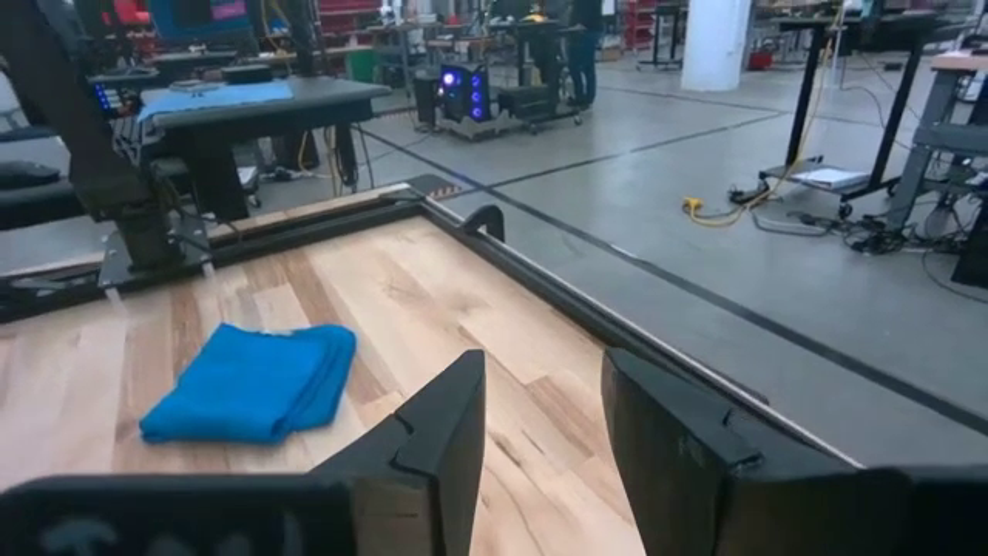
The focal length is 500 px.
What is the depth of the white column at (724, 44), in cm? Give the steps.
True size ≈ 63.2 cm
Edge pixels: (686, 41), (745, 47)
Apparent size = √((745 − 686)² + (47 − 41)²) = 59 px
Depth = focal length × true size ÷ apparent size = 500 × 63.2 ÷ 59 = 535.6 cm
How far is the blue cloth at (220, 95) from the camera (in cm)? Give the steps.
True size ≈ 30.8 cm
Edge pixels: (144, 107), (287, 85)
Apparent size = √((287 − 144)² + (107 − 85)²) = 145 px
Depth = focal length × true size ÷ apparent size = 500 × 30.8 ÷ 145 = 106.2 cm
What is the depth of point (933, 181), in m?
2.570
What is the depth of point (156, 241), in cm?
63.0
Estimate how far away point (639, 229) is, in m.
2.934
